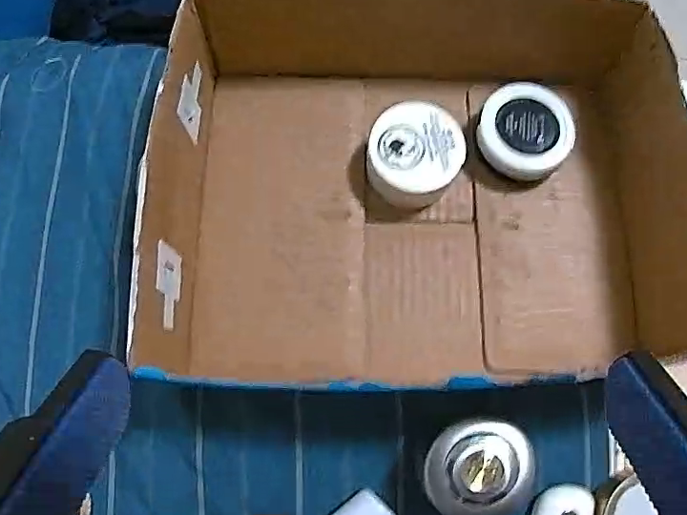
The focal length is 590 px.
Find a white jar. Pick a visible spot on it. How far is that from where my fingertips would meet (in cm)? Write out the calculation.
Where the fingertips would meet: pixel (362, 333), depth ≈ 13.1 cm
White jar: pixel (415, 147), depth ≈ 39.9 cm
Forward = object depth − fingertip depth = 39.9 − 13.1 = 26.8 cm
Right of the fingertips ≈ 3.6 cm
Down from the fingertips ≈ -5.8 cm
Total distance = √(forward² + right² + down²) = √(26.8² + 3.6² + (-5.8)²) = 27.7 cm
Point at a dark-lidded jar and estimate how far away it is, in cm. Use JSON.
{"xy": [525, 128], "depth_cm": 41.3}
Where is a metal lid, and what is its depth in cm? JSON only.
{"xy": [633, 514], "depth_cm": 32.6}
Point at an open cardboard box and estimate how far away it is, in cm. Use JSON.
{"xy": [676, 128], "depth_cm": 35.1}
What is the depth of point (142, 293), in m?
0.29
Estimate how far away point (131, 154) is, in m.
0.42
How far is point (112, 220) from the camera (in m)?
0.40
